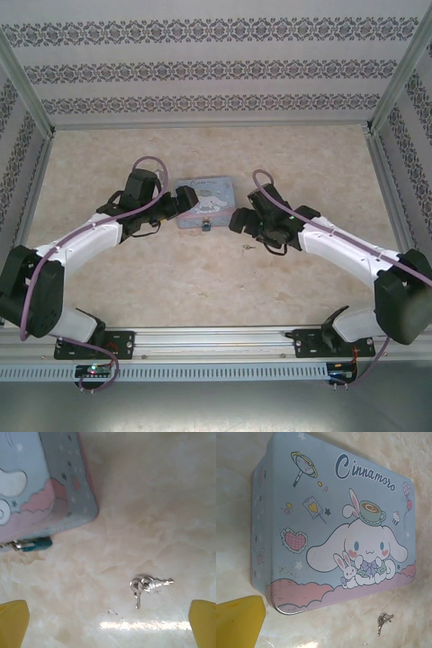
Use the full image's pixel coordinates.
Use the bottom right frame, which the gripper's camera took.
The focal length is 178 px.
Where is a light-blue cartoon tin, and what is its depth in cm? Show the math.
Pixel: (345, 521)
Edge pixels: (333, 445), (333, 603)
Size in the image = 603 − 445 = 158 px
True size ≈ 12.7 cm
Depth = focal length × true size / size in the image = 178 × 12.7 / 158 = 14.3 cm
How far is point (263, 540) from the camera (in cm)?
12.9
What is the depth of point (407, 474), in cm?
35.7
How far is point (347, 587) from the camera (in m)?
0.150
